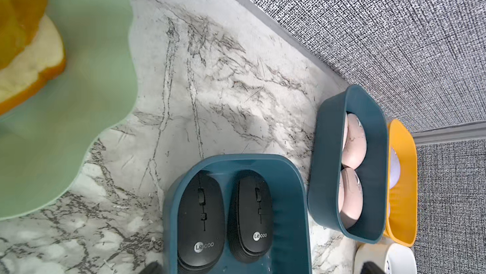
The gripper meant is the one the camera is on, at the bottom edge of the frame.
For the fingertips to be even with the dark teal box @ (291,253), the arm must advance 126 millimetres.
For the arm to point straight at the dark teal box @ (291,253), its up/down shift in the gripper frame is 146 millimetres down.
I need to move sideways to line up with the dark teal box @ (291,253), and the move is 42 millimetres right.
